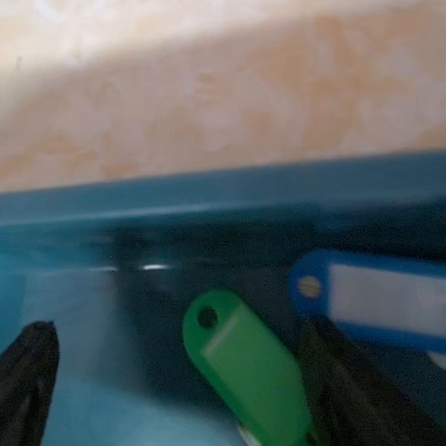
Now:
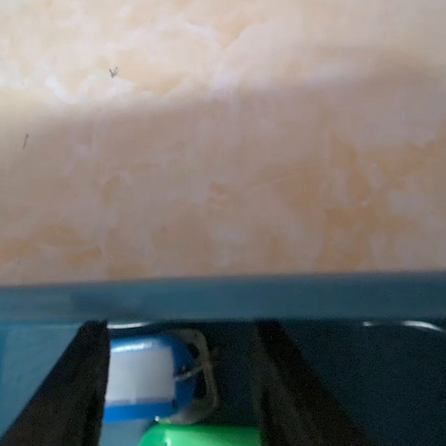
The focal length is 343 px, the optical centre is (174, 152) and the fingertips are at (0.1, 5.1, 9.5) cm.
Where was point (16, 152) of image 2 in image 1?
[10, 75]
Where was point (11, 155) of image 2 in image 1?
[5, 78]
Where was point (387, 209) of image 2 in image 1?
[374, 73]
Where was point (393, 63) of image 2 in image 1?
out of view
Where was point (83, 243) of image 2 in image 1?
[78, 149]
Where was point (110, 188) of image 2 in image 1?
[101, 95]
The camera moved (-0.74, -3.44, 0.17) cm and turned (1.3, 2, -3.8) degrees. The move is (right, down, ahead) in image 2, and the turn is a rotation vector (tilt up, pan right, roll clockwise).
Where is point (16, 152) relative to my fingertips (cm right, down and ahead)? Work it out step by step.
Match in image 1: (10, 75)
Lens distortion: small
With the camera's turn undone = (10, 75) rotated by (-1.3, -2, 3.8) degrees = (1, 71)
Parallax in y = 71 - 152 = -81 px
Pixels from centre = 71 - 152 = -81 px
Depth = (focal length * move down - pixels from centre * move ahead) / parallax = (343 * (-3.44) - (-81) * 0.17) / (-81) = (-1179.92 - (-13.77)) / (-81) = -1166.15 / (-81) = 14.4 cm
Right of the camera = (x - centre x) * depth / focal length = (16 - 174) * 14.4 / 343 = -6.6 cm
Down from the camera = (y - centre y) * depth / focal length = (152 - 152) * 14.4 / 343 = 0.0 cm
Offset = (right, down, depth) - fingertips = (-6.6, 0.0, 14.4) - (0.1, 5.1, 9.5) = (-6.7, -5.1, 4.9) cm
Between the fingers? no
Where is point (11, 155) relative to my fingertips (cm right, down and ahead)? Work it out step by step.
Match in image 1: (5, 78)
Lens distortion: small
With the camera's turn undone = (5, 78) rotated by (-1.3, -2, 3.8) degrees = (-4, 73)
Parallax in y = 73 - 155 = -82 px
Pixels from centre = 73 - 152 = -79 px
Depth = (focal length * move down - pixels from centre * move ahead) / parallax = (343 * (-3.44) - (-79) * 0.17) / (-82) = (-1179.92 - (-13.43)) / (-82) = -1166.49 / (-82) = 14.2 cm
Right of the camera = (x - centre x) * depth / focal length = (11 - 174) * 14.2 / 343 = -6.7 cm
Down from the camera = (y - centre y) * depth / focal length = (155 - 152) * 14.2 / 343 = 0.1 cm
Offset = (right, down, depth) - fingertips = (-6.7, 0.1, 14.2) - (0.1, 5.1, 9.5) = (-6.8, -5.0, 4.7) cm
Between the fingers? no
